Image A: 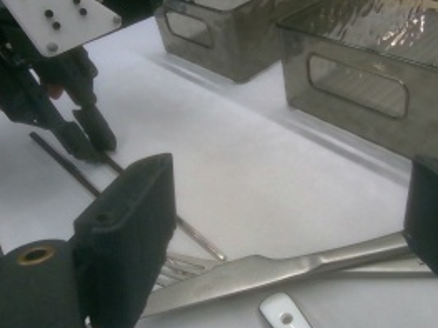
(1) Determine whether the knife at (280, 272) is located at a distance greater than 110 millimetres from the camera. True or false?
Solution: true
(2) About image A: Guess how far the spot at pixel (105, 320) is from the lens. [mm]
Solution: 73
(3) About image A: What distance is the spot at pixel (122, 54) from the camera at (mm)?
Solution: 489
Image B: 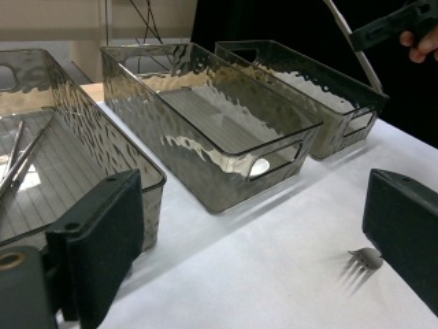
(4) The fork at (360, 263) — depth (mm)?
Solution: 282
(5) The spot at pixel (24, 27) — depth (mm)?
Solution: 1285
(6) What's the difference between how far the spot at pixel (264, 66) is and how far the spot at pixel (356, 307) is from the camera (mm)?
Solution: 371
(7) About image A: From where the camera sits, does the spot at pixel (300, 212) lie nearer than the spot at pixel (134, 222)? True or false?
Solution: false
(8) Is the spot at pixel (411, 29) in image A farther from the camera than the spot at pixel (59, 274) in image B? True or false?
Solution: true
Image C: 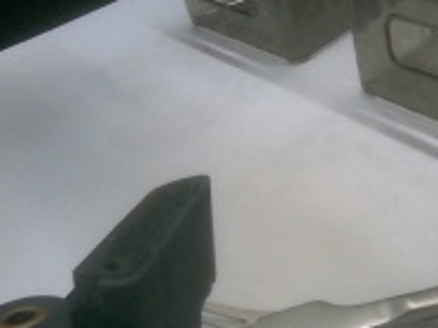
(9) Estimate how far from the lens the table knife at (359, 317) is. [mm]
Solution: 187
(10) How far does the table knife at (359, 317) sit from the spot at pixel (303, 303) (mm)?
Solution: 34
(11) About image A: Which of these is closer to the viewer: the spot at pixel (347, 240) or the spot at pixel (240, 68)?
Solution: spot at pixel (347, 240)
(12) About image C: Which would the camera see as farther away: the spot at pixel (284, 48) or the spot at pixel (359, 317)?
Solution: spot at pixel (284, 48)
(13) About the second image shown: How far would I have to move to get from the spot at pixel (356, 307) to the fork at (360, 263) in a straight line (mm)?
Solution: 50
